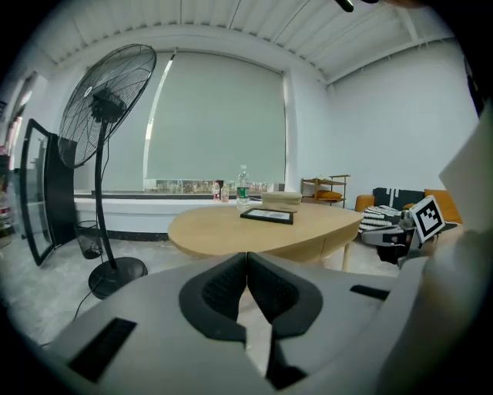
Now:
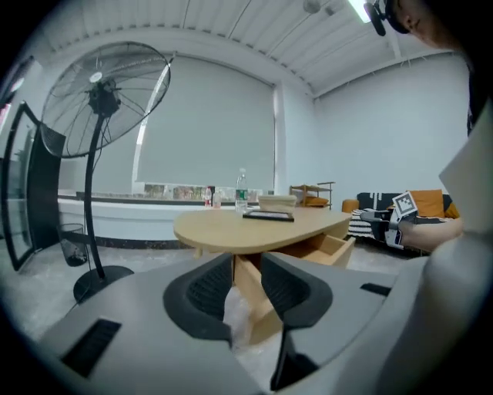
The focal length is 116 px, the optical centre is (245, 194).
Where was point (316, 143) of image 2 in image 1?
[331, 132]
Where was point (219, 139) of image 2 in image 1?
[227, 132]
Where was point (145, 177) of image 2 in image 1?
[155, 174]
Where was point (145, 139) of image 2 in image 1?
[152, 135]
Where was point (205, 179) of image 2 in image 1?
[213, 173]
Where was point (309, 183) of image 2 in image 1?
[322, 175]
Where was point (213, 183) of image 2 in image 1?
[222, 176]
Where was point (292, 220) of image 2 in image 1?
[291, 222]
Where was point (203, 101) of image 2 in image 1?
[209, 94]
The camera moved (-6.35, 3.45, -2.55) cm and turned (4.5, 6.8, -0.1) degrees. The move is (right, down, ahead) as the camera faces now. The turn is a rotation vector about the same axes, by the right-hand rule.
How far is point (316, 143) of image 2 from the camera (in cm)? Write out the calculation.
Same point in image 1: (331, 132)
Lens distortion: too large to triangulate
Depth ≈ 211.3 cm
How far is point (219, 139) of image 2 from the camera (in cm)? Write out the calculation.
Same point in image 1: (227, 132)
Lens distortion: too large to triangulate
Depth ≈ 144.6 cm
